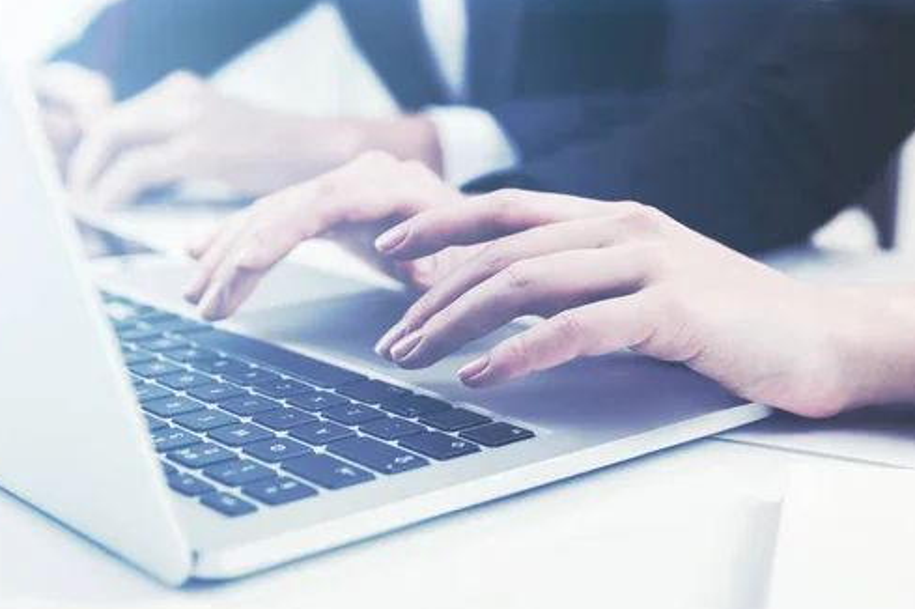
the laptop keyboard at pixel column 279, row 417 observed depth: 0.623 m.
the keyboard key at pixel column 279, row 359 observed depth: 0.706 m.
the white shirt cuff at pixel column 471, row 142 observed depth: 1.192 m.
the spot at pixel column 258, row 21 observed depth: 1.492 m.
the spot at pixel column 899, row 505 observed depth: 0.584 m.
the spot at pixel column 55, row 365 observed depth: 0.523 m.
